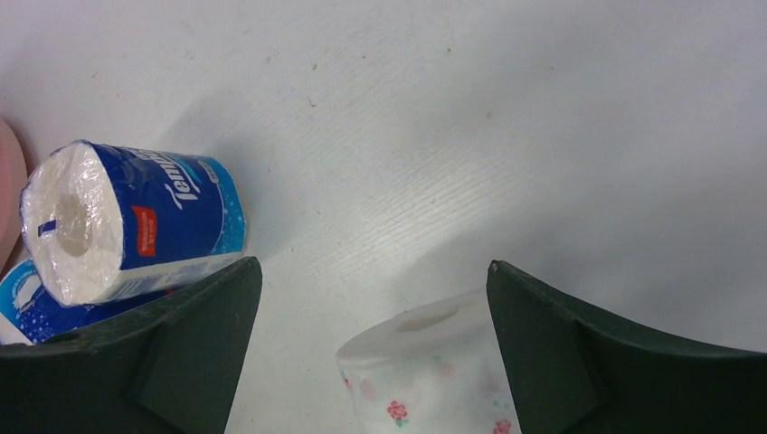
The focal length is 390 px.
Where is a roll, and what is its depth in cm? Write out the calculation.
Location: (134, 217)
Opposite edges: (114, 147), (148, 291)
Apparent size = √((148 − 114)² + (291 − 147)²) = 148 px
Actual size ≈ 9.8 cm
Distance from the camera = focal length × actual size / apparent size = 390 × 9.8 / 148 = 25.8 cm
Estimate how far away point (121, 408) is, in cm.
6.8
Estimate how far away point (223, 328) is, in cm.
11.3
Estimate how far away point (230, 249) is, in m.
0.317
